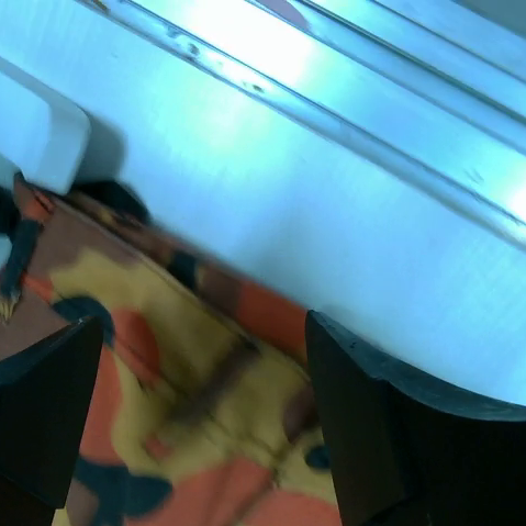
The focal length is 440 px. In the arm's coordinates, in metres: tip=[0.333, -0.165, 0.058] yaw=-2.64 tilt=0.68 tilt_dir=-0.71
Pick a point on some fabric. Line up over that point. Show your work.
Fabric: pixel (202, 433)
Where the gripper would land: (216, 308)
Error right in the image ≈ -0.005 m
Error up in the image ≈ -0.053 m
Image right, in the arm's axes = (cos(yaw), sin(yaw)) = (cos(-2.64), sin(-2.64)) = (-0.877, -0.481)
Image up, in the arm's axes = (-sin(yaw), cos(yaw)) = (0.481, -0.877)
Move = error right * image right + error up * image up = -0.005 * (-0.877, -0.481) + (-0.053) * (0.481, -0.877) = (-0.021, 0.049) m
Target = tip + move = (0.333, -0.165) + (-0.021, 0.049) = (0.312, -0.116) m
Length of the move = sqrt((-0.021)^2 + 0.049^2) = 0.053 m
Lined up to begin with (within 0.02 m)? 0.053 >= 0.02, so no
